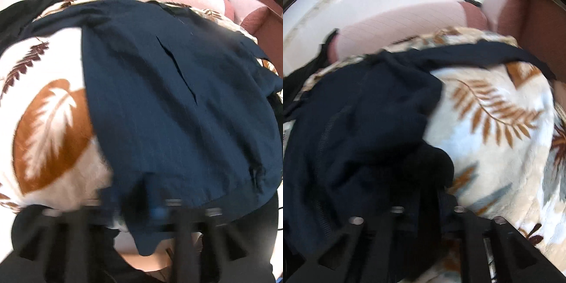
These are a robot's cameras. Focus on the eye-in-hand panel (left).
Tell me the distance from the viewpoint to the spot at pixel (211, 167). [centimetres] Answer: 12.5 cm.
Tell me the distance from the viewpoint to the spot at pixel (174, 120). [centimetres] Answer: 13.3 cm.
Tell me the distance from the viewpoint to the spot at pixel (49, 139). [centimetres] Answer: 11.1 cm.
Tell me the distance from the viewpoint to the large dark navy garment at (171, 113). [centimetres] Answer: 13.4 cm.
